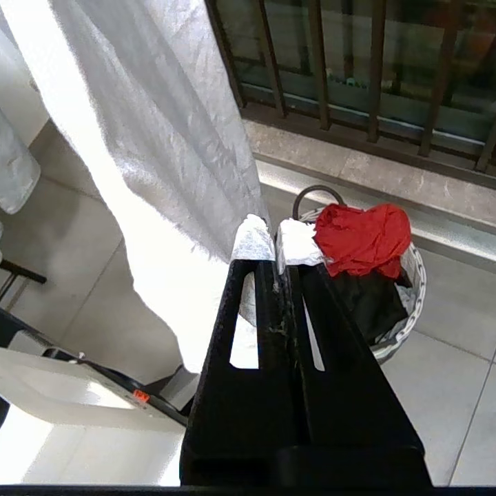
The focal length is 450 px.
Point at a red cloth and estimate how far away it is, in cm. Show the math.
Position in the image: (363, 236)
Endpoints: (362, 211), (362, 275)
Apparent size = 275 - 211 = 64 px
True size ~ 13.7 cm
Depth = focal length * true size / apparent size = 450 * 13.7 / 64 = 96.3 cm
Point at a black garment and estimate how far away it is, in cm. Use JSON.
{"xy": [369, 295], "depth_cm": 94.1}
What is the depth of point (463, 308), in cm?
112.2
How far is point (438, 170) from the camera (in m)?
1.019
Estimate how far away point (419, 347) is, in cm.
111.2
